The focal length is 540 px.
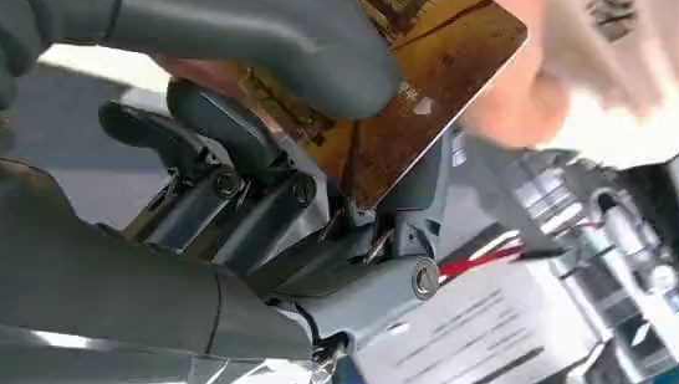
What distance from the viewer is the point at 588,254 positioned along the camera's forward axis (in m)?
5.632

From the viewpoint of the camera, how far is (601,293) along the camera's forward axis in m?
5.586

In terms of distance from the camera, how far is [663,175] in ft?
5.385

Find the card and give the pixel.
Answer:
[408, 21]

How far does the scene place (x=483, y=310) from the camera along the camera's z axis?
6180 mm

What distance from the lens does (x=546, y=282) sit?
5900mm

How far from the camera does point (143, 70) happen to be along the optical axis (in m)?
0.597
